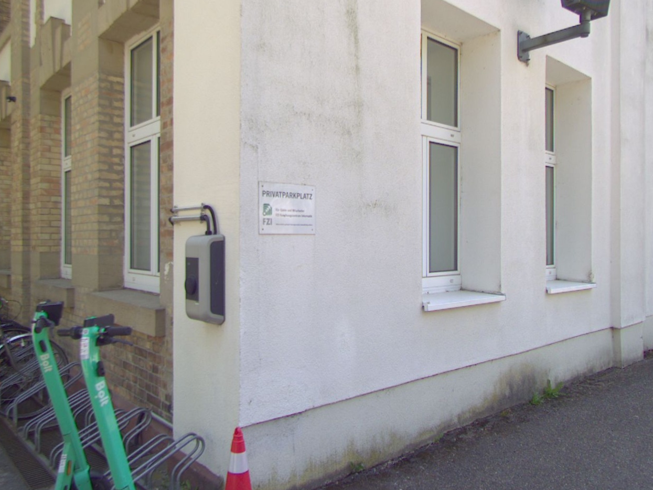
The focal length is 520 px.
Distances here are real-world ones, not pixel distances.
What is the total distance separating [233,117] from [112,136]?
2504 mm

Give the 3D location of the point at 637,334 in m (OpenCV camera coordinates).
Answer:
(3.82, 1.06, 6.68)

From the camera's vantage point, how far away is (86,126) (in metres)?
4.96

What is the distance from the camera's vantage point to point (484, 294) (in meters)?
4.36

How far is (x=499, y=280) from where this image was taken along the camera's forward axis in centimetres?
470

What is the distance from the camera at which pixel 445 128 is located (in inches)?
187

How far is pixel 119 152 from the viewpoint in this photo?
4.86 metres

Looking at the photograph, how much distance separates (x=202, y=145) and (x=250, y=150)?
42 centimetres

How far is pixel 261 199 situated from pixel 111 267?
2.62 m

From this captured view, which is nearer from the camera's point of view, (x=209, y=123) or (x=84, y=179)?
(x=209, y=123)

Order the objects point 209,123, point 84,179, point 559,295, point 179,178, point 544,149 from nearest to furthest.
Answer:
point 209,123 < point 179,178 < point 84,179 < point 559,295 < point 544,149

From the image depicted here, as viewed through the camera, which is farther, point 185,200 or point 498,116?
point 498,116

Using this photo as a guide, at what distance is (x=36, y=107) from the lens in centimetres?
632

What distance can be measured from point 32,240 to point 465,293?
17.7 feet

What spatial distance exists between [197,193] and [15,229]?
16.5 feet

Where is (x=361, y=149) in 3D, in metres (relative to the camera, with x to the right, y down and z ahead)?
(0.22, -0.60, 3.45)

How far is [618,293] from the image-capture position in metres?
6.42

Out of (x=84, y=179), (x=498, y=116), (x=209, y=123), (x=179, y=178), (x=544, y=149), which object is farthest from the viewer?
(x=544, y=149)

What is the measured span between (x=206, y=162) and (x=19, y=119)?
16.4ft

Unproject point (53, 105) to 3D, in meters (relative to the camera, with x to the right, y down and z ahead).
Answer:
(-3.44, -1.68, 6.34)

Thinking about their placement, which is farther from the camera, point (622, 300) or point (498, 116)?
point (622, 300)

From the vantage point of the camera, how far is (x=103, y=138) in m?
4.73

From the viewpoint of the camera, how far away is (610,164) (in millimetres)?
6341
